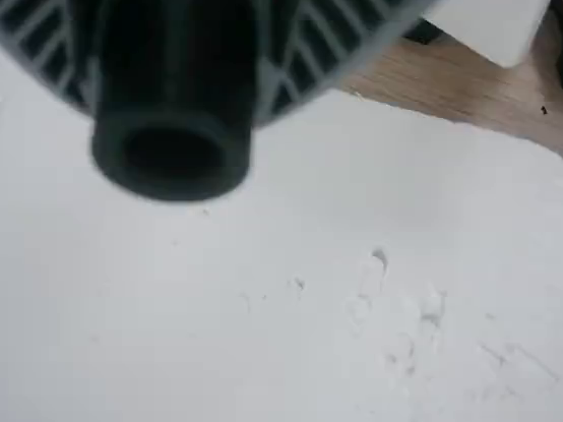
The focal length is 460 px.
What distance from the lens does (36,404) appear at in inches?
9.80

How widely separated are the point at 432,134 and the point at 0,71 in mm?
214

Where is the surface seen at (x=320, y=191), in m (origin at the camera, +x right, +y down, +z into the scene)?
(0.021, -0.010, 0.241)

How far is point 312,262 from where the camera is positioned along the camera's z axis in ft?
0.810

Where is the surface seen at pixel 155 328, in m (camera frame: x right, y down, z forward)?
(-0.067, 0.063, 0.249)

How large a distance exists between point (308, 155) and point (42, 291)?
0.504 ft

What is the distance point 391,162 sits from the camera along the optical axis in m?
0.240

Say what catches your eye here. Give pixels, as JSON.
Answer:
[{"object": "black sleeve", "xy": [173, 147]}]

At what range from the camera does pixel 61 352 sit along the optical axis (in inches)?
9.73

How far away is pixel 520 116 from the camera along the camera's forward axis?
23.7cm

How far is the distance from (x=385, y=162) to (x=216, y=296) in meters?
0.115

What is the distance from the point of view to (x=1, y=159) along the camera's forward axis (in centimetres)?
22.7

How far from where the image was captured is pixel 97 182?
0.233m

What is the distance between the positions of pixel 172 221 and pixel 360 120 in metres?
0.110

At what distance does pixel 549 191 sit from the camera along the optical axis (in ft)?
0.807
